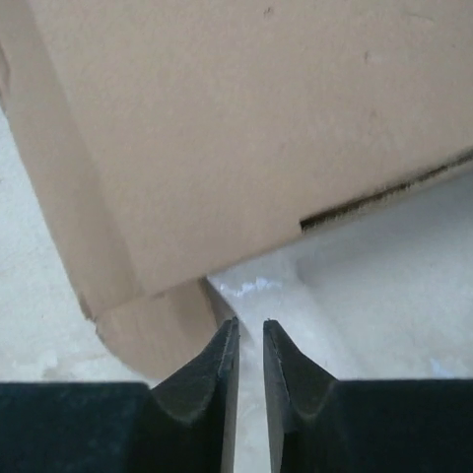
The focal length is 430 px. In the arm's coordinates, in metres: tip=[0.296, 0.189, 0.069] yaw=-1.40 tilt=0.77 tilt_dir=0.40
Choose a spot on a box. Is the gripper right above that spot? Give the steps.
Box: at (224, 122)
Going straight down, the gripper lands at: (278, 288)
Error right in the image ≈ -0.008 m
Error up in the image ≈ 0.065 m
Image right, in the arm's axes = (cos(yaw), sin(yaw)) = (cos(-1.40), sin(-1.40)) = (0.170, -0.985)
Image up, in the arm's axes = (-sin(yaw), cos(yaw)) = (0.985, 0.170)
Move = error right * image right + error up * image up = -0.008 * (0.170, -0.985) + 0.065 * (0.985, 0.170) = (0.063, 0.019) m
Goal = tip + move = (0.296, 0.189) + (0.063, 0.019) = (0.359, 0.208) m
Length of the move = sqrt(0.063^2 + 0.019^2) = 0.066 m
Lined up (within 0.02 m)? 0.066 >= 0.02, so no
